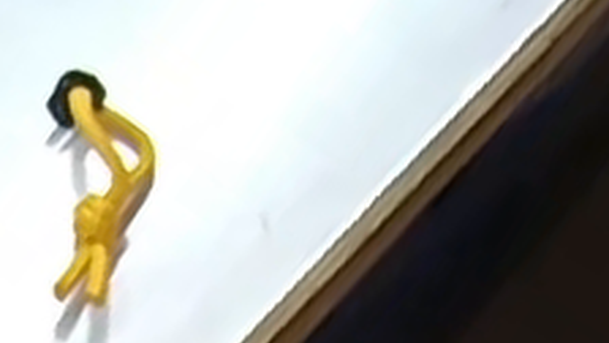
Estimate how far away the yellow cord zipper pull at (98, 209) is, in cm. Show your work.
Edges: (89, 72), (97, 308)
True size ≈ 5.0 cm
Size in the image = √((97 - 89)² + (308 - 72)²) = 236 px
Focal length ≈ 1560 px
Depth = focal length × true size / size in the image = 1560 × 5.0 / 236 = 33.1 cm
